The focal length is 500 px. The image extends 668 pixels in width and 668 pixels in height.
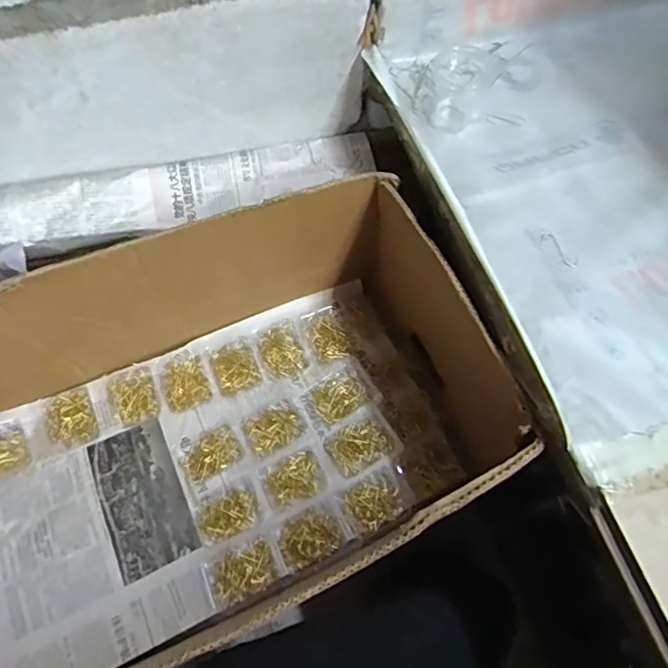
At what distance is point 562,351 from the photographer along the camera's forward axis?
1.397 ft

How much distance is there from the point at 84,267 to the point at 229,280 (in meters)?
0.175

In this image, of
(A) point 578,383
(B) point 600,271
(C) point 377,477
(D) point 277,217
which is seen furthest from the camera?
(C) point 377,477

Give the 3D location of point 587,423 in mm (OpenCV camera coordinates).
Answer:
(204, 72, 406)

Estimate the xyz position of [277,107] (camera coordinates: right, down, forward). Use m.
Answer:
(-0.066, -0.264, 0.589)

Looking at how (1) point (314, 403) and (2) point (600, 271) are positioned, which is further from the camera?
(1) point (314, 403)

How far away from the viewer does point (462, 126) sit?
21.09 inches

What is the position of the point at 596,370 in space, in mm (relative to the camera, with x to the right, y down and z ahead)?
(219, 31, 421)

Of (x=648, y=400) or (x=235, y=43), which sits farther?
(x=235, y=43)

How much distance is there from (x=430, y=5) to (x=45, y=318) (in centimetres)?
51.6

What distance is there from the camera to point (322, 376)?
2.207 feet

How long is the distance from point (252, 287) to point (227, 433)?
0.620ft

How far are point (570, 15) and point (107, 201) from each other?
0.577m

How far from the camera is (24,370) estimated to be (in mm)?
576

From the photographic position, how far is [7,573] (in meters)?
0.540

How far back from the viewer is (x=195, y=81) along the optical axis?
1.726 ft

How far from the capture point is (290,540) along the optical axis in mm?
587

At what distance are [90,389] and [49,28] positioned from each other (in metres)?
0.399

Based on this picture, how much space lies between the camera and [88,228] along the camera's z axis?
0.547 m

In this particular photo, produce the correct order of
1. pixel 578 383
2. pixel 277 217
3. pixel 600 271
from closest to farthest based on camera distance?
pixel 578 383, pixel 600 271, pixel 277 217

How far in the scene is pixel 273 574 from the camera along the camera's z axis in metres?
0.571

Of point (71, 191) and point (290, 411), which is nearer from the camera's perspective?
point (71, 191)

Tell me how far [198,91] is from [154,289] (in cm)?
21.8
